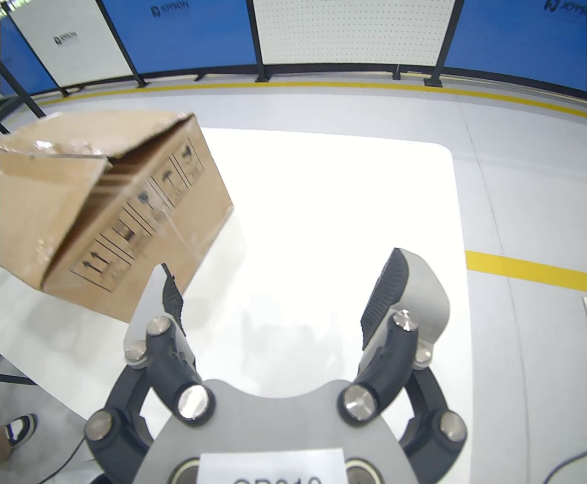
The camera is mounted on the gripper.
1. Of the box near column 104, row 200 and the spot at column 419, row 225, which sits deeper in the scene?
spot at column 419, row 225
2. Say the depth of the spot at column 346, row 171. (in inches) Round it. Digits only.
16
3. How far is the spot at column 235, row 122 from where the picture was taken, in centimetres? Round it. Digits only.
170
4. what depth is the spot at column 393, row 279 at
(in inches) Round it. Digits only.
3
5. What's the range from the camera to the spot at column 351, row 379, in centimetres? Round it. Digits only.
24
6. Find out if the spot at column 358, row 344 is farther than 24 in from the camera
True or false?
false
